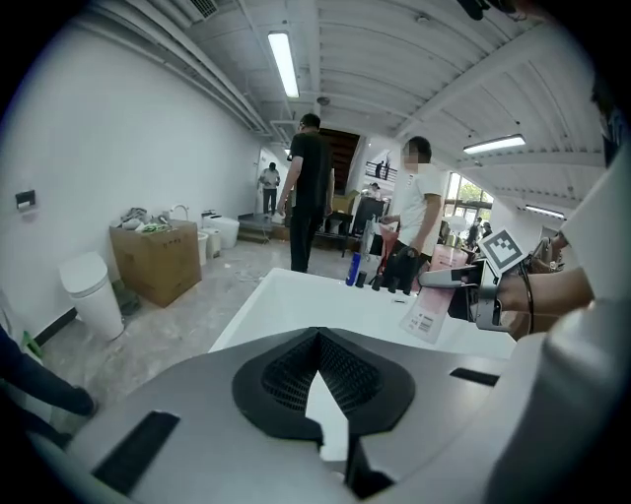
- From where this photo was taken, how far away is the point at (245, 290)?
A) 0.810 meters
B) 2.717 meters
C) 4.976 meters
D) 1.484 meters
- D) 1.484 meters
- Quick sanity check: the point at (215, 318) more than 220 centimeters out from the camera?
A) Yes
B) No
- B) No
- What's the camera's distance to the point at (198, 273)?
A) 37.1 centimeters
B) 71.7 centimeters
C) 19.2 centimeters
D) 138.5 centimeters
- D) 138.5 centimeters
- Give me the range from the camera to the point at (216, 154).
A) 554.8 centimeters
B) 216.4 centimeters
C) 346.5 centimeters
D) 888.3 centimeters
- B) 216.4 centimeters
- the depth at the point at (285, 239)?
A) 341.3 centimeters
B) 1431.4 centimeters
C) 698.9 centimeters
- A) 341.3 centimeters
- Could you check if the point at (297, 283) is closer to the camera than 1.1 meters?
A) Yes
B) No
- A) Yes
